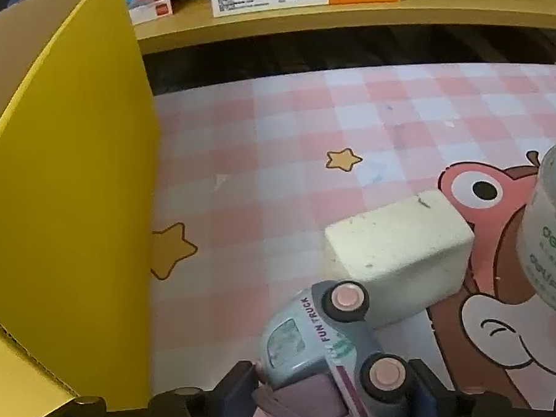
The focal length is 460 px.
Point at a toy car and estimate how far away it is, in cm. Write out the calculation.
Position in the image: (333, 394)
Edges: (267, 415), (383, 351)
Size in the image = sqrt((383 - 267)^2 + (415 - 351)^2) = 132 px
Physical size: about 4.0 cm
Distance from the camera = focal length * physical size / size in the image = 460 * 4.0 / 132 = 13.9 cm
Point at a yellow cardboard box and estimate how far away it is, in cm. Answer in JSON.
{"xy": [8, 155], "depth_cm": 9.1}
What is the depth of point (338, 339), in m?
0.139
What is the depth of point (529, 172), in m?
0.246
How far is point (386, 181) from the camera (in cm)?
24.2
